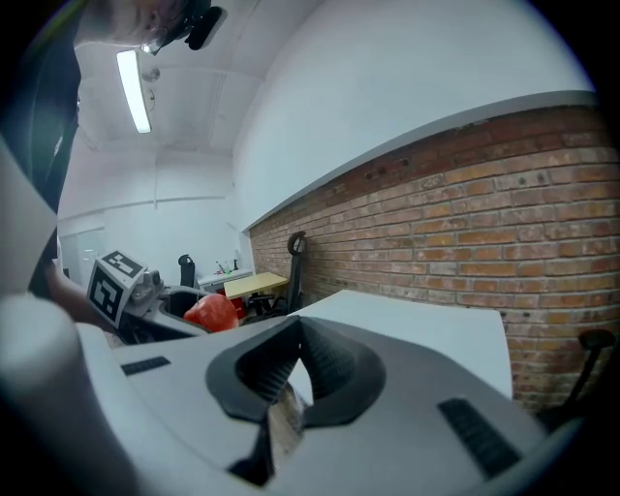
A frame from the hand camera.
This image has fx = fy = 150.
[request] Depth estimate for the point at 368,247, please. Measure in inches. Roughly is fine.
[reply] 26 inches
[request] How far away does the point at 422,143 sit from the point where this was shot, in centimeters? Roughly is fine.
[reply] 40 centimeters
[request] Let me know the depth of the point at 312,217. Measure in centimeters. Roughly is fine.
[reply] 95 centimeters
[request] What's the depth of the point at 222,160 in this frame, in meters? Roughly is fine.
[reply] 2.06 meters
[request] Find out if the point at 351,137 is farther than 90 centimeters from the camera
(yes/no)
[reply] no
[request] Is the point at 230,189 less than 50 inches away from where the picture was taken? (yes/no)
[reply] no
